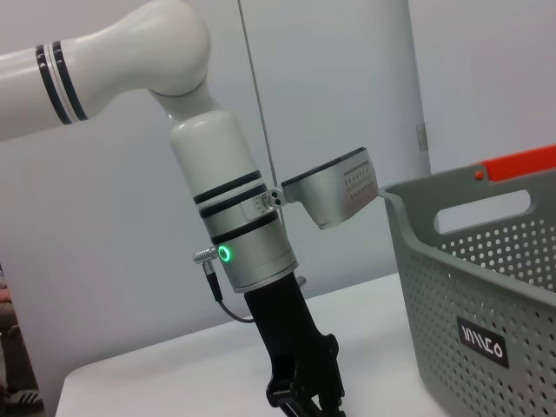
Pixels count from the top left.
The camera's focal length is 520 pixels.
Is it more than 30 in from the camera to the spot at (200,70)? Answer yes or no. No.
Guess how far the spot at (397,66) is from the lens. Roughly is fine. 34 in.
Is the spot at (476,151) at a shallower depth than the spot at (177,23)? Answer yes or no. No.
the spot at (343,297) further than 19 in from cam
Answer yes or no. Yes.
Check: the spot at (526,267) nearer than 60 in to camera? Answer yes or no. Yes.
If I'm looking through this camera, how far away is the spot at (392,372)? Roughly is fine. 22 in.
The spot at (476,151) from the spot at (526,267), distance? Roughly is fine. 9 in.
